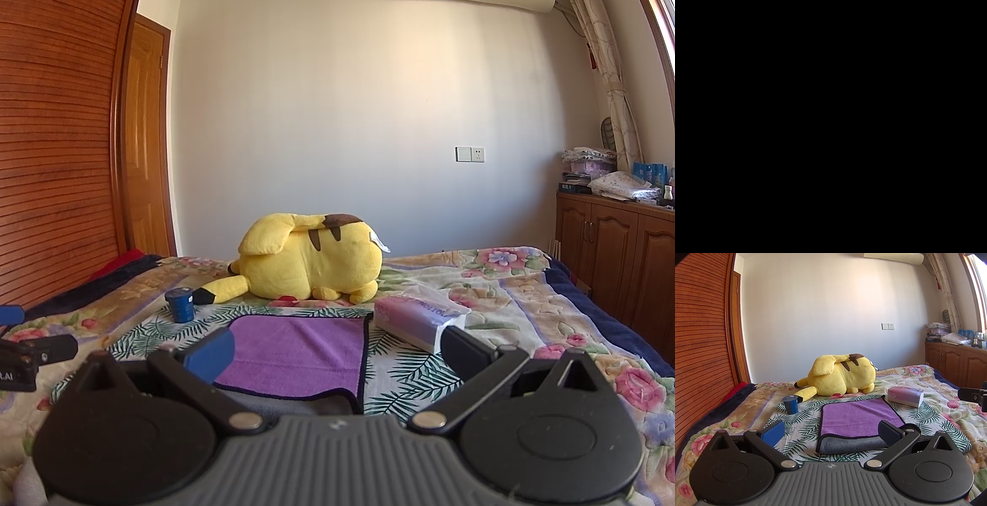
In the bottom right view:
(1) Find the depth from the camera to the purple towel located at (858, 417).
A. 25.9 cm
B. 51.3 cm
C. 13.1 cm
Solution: B
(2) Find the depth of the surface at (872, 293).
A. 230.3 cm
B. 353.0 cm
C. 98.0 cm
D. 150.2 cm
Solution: D
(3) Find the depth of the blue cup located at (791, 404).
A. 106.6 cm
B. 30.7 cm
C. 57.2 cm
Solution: C
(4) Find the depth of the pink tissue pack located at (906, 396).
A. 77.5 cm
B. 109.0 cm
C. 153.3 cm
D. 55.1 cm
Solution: D
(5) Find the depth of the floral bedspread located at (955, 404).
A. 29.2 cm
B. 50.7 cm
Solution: B
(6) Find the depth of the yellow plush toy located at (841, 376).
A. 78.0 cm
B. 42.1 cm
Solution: A
